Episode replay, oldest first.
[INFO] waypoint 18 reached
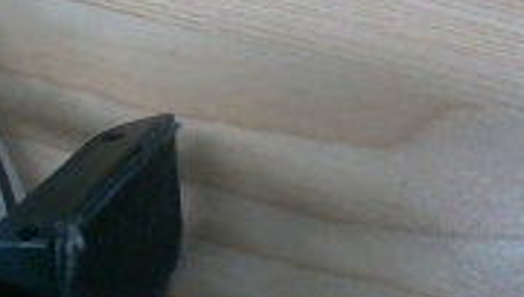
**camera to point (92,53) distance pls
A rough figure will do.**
Close to 13 centimetres.

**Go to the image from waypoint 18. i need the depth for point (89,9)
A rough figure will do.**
13 centimetres.

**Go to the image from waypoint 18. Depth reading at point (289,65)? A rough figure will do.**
Around 12 centimetres.

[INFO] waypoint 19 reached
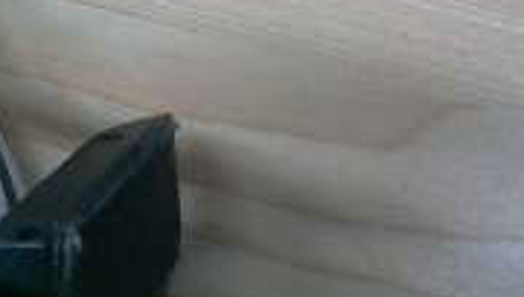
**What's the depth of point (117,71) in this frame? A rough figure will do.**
Roughly 13 centimetres.

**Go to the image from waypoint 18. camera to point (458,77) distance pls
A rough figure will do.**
That's 12 centimetres.

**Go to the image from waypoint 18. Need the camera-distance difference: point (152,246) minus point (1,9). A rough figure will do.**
Around -5 centimetres, I think.

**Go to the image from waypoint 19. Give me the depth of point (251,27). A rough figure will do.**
Close to 13 centimetres.

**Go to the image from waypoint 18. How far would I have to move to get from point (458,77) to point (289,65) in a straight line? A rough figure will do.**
Somewhere around 3 centimetres.

